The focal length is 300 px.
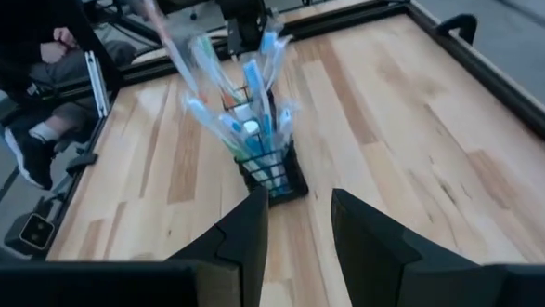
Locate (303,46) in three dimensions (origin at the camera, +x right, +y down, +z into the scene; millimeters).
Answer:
(72, -252, 704)

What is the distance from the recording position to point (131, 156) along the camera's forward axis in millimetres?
565

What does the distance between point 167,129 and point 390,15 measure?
573 millimetres

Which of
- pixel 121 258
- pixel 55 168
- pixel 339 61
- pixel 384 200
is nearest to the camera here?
pixel 384 200

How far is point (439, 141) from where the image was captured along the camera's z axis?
0.435 m

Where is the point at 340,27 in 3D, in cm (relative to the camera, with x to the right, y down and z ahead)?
(16.3, -30.2, 71.7)

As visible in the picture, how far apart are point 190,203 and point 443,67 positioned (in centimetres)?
50.0

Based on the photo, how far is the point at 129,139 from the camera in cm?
60.5

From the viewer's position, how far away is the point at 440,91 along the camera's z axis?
502 mm

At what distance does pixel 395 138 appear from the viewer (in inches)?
18.02

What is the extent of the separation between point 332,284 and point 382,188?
0.145m

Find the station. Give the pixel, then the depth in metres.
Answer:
(299, 232), 0.389 metres

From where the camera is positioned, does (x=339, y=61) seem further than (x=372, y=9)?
No

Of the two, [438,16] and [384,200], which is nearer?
[384,200]

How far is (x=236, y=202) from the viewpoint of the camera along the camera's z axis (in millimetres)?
443

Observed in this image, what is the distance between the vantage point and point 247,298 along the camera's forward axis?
68mm

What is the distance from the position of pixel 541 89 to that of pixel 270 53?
1.869 m

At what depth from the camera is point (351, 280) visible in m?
0.085
